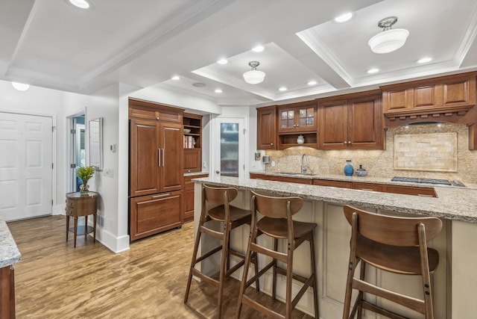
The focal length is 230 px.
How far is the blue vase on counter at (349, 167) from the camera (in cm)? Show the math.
Edge pixels: (348, 159), (348, 176)
Physical size ≈ 30.9 cm
Size in the image = 176 − 159 = 17 px
Depth = focal length × physical size ÷ size in the image = 230 × 30.9 ÷ 17 = 418.1 cm
